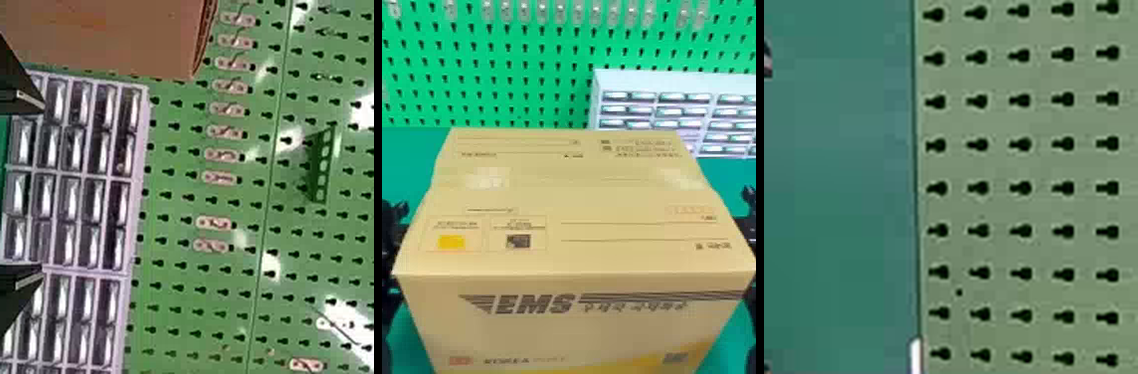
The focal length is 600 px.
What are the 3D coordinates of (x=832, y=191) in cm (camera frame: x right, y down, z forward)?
(-13.2, 0.6, 71.0)

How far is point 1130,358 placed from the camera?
0.619m

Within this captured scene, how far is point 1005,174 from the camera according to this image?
653 millimetres

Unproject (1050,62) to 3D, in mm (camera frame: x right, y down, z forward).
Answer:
(105, -130, 629)

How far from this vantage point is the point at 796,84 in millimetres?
713

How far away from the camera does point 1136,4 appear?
0.601 meters

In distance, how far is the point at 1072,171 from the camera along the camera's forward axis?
629 millimetres

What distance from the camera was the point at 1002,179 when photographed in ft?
2.144

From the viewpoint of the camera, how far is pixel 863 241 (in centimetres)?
72.1

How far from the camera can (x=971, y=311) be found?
0.675m

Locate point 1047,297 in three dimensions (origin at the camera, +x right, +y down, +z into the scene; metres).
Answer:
(0.106, 0.120, 0.646)

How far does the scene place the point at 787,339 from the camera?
2.402 feet

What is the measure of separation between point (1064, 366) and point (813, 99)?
409 millimetres

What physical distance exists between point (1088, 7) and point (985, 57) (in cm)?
12.2

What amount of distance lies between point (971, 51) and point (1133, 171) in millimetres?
214

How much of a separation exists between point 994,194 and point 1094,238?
11.9cm

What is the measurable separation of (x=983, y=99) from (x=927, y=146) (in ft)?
0.270

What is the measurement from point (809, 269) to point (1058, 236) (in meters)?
0.293
